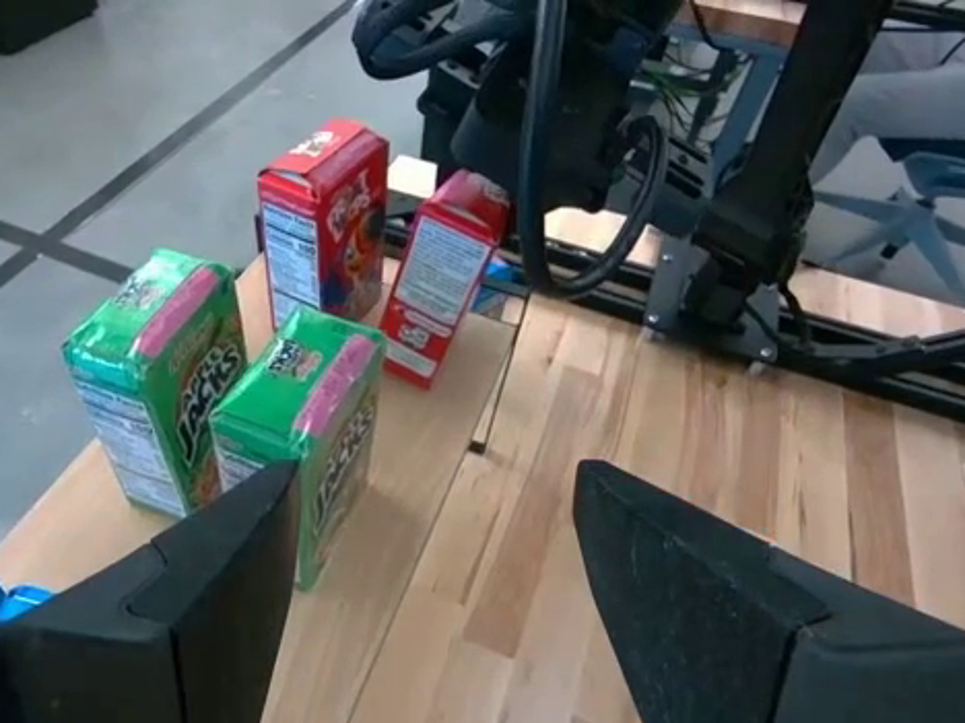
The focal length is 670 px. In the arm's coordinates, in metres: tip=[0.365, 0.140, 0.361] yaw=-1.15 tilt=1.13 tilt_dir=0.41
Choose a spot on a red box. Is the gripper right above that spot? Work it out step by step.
Red box: at (324, 184)
Going straight down, the gripper lands: below the picture
Gap right in the picture ≈ -0.041 m
Gap up in the picture ≈ 0.253 m
Picture right, in the arm's axes = (cos(yaw), sin(yaw)) = (cos(-1.15), sin(-1.15)) = (0.408, -0.913)
Picture up, in the arm's axes = (-sin(yaw), cos(yaw)) = (0.913, 0.408)
Move = gap right * picture right + gap up * picture up = -0.041 * (0.408, -0.913) + 0.253 * (0.913, 0.408) = (0.214, 0.141) m
New position = tip + move = (0.365, 0.140) + (0.214, 0.141) = (0.579, 0.281) m
Length of the move = sqrt(0.214^2 + 0.141^2) = 0.256 m
Lined up (within 0.02 m)? 0.256 >= 0.02, so no
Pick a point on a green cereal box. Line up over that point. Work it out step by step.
Green cereal box: at (155, 351)
Going straight down, the gripper lands: below the picture
Gap right in the picture ≈ -0.101 m
Gap up in the picture ≈ 0.132 m
Picture right, in the arm's axes = (cos(yaw), sin(yaw)) = (cos(-1.15), sin(-1.15)) = (0.408, -0.913)
Picture up, in the arm's axes = (-sin(yaw), cos(yaw)) = (0.913, 0.408)
Move = gap right * picture right + gap up * picture up = -0.101 * (0.408, -0.913) + 0.132 * (0.913, 0.408) = (0.079, 0.146) m
New position = tip + move = (0.365, 0.140) + (0.079, 0.146) = (0.444, 0.286) m
Length of the move = sqrt(0.079^2 + 0.146^2) = 0.166 m
Already lined up (within 0.02 m)? 0.166 >= 0.02, so no
